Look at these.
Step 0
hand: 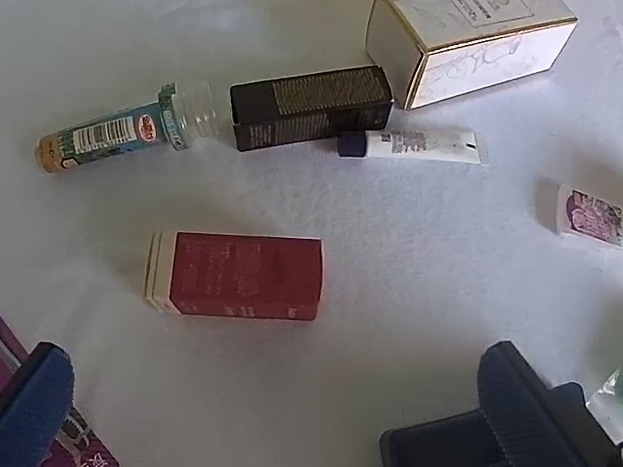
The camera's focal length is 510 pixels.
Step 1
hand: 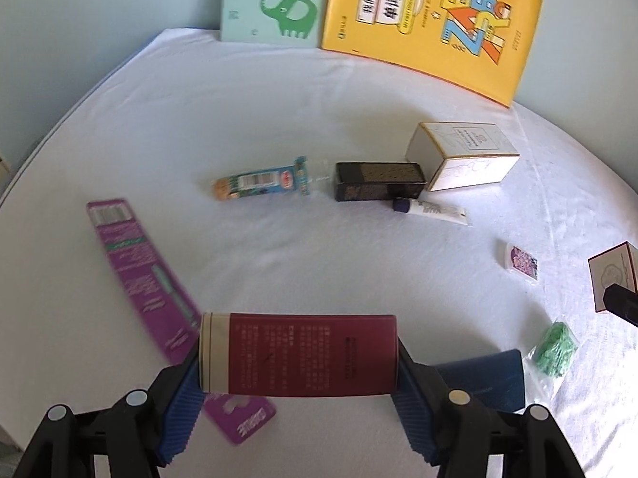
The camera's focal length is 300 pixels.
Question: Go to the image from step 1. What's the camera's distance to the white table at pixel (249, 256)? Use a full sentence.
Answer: The distance between the camera and the white table at pixel (249, 256) comes out to 220 millimeters.

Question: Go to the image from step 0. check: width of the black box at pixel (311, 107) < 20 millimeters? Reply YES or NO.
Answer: NO.

